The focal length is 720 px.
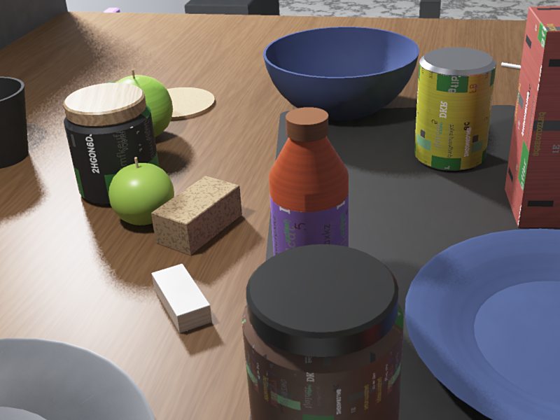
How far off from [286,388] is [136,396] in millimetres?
163

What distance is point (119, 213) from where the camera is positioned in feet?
2.16

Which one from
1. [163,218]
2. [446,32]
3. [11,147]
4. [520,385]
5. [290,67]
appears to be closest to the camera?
[520,385]

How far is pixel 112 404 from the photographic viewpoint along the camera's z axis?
0.47 metres

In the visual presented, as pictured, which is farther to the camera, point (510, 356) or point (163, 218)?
point (163, 218)

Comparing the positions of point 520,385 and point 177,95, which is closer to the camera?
point 520,385

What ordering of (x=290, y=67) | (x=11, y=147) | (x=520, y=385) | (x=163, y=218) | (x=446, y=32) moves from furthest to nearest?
(x=446, y=32) > (x=290, y=67) > (x=11, y=147) > (x=163, y=218) > (x=520, y=385)

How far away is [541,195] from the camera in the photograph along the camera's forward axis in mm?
627

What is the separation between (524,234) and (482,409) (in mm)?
207

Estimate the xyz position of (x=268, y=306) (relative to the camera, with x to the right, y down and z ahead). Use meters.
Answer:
(-0.005, 0.046, 0.341)

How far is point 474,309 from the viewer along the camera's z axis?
1.787 ft

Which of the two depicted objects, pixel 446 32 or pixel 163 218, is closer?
pixel 163 218

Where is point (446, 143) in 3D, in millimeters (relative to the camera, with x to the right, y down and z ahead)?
(166, -66, 721)

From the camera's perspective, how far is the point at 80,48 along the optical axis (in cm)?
114.9

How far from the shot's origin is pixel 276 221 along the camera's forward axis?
0.53 metres

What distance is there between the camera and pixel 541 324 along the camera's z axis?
1.732 feet

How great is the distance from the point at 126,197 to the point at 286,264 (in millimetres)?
315

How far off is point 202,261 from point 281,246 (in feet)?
0.36

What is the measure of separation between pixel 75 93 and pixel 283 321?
1.496 ft

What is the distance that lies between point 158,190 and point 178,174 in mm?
113

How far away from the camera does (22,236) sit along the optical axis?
674mm

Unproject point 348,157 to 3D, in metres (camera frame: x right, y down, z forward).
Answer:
(0.075, -0.057, 0.780)

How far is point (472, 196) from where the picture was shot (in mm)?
697
